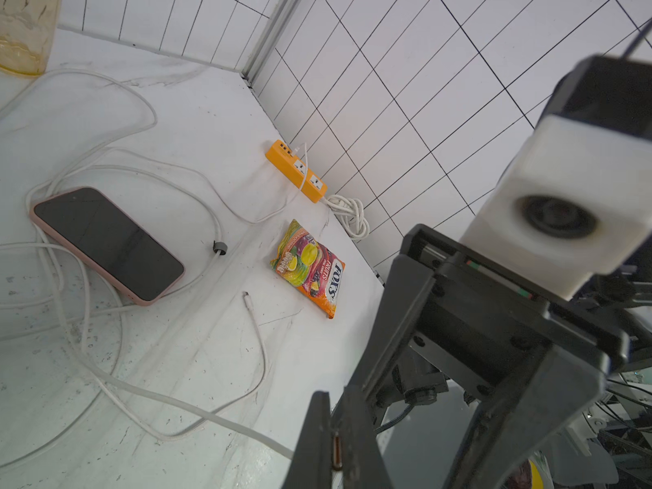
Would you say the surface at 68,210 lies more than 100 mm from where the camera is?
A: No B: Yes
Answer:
B
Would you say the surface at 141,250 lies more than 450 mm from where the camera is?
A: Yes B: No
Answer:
B
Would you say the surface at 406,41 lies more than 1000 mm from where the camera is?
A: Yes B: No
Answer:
B
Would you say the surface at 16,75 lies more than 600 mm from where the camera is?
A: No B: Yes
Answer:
A
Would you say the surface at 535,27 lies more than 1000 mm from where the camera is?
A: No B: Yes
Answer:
A
